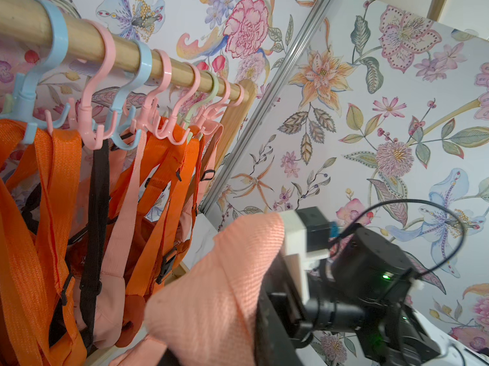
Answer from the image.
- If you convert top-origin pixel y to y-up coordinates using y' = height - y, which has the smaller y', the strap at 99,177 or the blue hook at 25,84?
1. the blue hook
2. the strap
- 2
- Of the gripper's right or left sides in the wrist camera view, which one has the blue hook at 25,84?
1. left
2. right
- 1
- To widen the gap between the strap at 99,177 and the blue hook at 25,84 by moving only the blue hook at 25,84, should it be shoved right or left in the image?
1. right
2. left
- 2
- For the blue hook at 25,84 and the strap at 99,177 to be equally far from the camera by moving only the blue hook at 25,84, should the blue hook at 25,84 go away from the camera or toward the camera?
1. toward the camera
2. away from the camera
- 2
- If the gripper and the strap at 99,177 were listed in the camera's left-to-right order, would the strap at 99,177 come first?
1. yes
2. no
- 1
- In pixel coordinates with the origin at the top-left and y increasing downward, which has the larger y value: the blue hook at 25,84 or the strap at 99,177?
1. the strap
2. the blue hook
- 1
